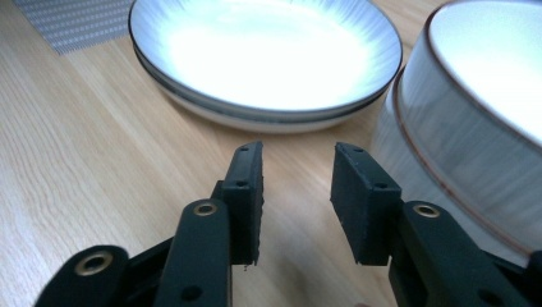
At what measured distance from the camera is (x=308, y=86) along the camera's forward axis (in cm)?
19.7

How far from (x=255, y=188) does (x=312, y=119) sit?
0.253 ft

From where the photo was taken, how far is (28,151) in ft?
0.488

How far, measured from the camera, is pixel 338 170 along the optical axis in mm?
98

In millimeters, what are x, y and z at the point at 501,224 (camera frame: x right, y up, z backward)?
(66, -20, -78)

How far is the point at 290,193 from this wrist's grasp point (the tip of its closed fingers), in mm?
44

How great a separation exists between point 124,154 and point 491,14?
0.630 feet

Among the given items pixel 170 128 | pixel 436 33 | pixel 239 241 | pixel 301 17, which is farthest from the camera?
pixel 301 17

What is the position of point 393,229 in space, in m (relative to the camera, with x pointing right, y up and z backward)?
(0.033, -0.021, -0.074)

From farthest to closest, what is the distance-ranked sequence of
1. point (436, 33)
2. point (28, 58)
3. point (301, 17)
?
point (301, 17) → point (28, 58) → point (436, 33)

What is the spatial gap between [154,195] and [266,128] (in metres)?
0.067

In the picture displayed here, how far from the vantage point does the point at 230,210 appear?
0.238ft

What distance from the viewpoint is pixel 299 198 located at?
0.151 m

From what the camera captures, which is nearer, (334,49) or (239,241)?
(239,241)

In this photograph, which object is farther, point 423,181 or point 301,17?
point 301,17

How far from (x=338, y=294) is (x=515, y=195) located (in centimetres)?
8.2

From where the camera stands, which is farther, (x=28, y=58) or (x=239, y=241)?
(x=28, y=58)

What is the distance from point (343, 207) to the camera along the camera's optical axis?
0.308 ft

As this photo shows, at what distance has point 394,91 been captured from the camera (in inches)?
4.53

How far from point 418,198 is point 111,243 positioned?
130 mm

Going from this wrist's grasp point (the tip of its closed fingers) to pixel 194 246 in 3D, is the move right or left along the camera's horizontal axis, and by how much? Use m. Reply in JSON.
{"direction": "left", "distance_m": 0.024}

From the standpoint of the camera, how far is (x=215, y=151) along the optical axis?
0.164 meters

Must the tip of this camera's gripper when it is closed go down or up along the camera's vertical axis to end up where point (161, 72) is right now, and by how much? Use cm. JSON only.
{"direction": "up", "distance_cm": 4.7}

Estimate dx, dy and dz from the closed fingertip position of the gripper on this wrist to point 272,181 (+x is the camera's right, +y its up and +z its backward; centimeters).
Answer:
(-0.7, -0.9, -4.4)

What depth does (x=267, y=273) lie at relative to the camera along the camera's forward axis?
4.97 inches

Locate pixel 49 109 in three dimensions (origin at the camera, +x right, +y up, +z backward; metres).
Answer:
(-0.135, 0.027, -0.168)
